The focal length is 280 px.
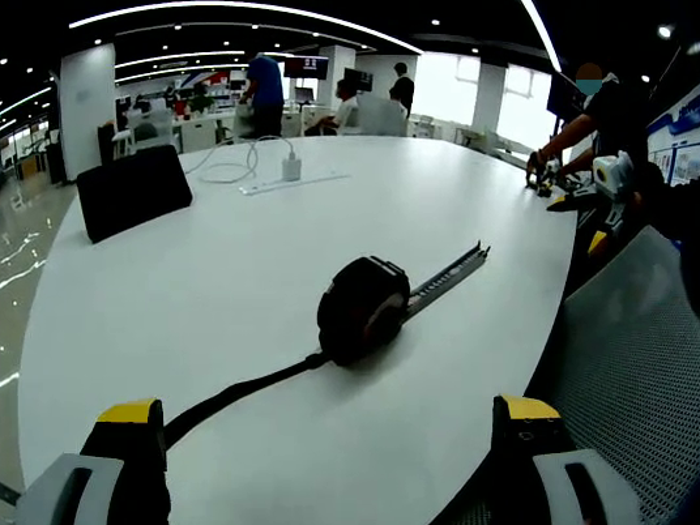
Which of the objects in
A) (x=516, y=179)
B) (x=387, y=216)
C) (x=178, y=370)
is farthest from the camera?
(x=516, y=179)

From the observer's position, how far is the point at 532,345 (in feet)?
0.898

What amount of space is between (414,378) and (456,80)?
21.469 ft

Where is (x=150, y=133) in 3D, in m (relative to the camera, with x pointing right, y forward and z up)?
(-2.130, 2.201, 1.410)

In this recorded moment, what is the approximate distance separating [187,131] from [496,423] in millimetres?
3631

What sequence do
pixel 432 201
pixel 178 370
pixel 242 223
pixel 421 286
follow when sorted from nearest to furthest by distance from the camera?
1. pixel 178 370
2. pixel 421 286
3. pixel 242 223
4. pixel 432 201

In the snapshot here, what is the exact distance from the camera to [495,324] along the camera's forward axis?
30.0 centimetres

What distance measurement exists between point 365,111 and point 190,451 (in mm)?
1901

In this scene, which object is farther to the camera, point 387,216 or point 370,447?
point 387,216

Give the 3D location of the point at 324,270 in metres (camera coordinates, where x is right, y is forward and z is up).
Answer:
(-0.033, 0.355, -0.011)

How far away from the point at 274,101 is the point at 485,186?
2.847m

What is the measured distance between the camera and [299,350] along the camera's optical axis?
24.6cm

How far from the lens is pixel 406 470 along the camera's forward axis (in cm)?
16.0

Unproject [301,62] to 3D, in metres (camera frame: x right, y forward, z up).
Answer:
(-0.679, 3.211, 2.894)

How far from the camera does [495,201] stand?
2.424ft

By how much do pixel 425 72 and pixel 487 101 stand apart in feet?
5.601

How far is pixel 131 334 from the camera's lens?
221 mm

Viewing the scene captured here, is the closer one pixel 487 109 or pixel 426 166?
pixel 426 166

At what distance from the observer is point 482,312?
12.48 inches

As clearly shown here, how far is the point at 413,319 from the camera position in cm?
29.8

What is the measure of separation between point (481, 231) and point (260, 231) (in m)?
0.423

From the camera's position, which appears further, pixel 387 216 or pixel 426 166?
pixel 426 166

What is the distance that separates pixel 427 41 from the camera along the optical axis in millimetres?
4661
